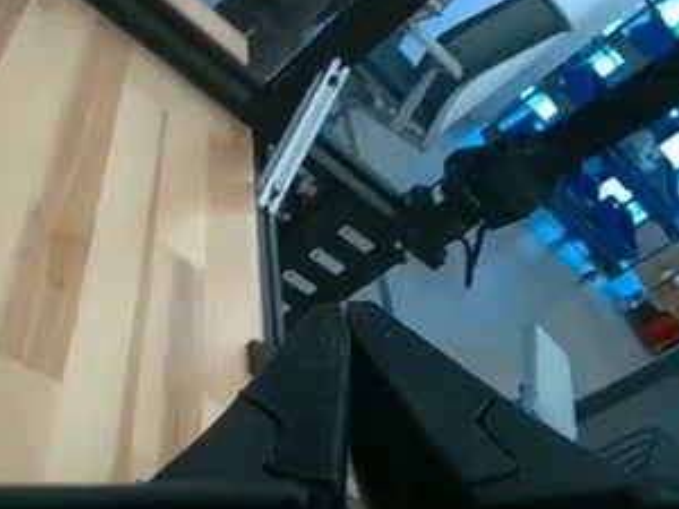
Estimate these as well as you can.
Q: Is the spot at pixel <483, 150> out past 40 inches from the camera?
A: no
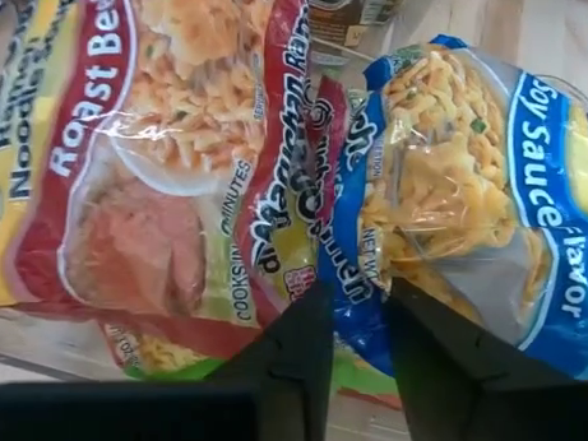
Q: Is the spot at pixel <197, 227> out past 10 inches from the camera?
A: no
